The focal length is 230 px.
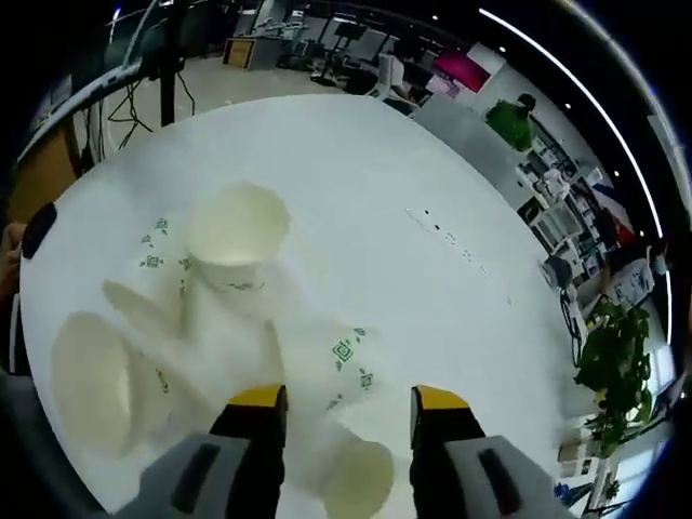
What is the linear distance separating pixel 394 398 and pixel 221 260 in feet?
0.617

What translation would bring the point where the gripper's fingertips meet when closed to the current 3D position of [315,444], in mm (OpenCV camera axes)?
(-37, 81, 21)

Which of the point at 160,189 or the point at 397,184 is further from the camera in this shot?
the point at 397,184

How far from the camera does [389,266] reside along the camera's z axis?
0.272 m

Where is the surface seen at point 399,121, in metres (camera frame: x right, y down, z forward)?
(0.183, -0.547, 0.641)

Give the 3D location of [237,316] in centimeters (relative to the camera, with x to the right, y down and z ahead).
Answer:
(-9.4, 3.3, 17.8)

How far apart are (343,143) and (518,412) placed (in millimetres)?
577

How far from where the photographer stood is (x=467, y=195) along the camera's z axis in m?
0.514

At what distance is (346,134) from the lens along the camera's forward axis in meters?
0.419

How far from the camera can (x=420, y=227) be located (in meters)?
0.338

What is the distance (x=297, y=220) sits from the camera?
0.833 ft

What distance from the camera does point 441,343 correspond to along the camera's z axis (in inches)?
9.68

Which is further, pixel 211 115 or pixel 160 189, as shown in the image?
pixel 211 115

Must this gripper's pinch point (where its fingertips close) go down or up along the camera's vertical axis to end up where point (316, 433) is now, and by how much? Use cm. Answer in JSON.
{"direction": "down", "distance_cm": 7.1}

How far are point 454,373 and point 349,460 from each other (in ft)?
0.512

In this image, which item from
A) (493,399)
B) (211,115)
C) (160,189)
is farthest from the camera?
(211,115)

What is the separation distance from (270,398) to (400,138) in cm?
64.8

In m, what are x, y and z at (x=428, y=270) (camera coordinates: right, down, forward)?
(0.112, -0.010, 0.297)

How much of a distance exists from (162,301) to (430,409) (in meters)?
0.163

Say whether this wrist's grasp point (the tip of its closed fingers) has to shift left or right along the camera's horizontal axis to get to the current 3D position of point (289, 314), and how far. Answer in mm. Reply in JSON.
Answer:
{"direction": "left", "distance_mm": 63}

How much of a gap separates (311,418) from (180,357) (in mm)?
121

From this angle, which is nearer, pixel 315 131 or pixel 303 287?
pixel 303 287

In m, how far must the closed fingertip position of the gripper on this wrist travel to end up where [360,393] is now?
0.074

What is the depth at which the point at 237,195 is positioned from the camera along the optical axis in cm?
13.8

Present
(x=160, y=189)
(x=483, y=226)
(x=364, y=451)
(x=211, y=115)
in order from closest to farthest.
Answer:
(x=364, y=451), (x=160, y=189), (x=211, y=115), (x=483, y=226)

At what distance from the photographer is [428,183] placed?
44.0cm

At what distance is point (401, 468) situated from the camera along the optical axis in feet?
0.514
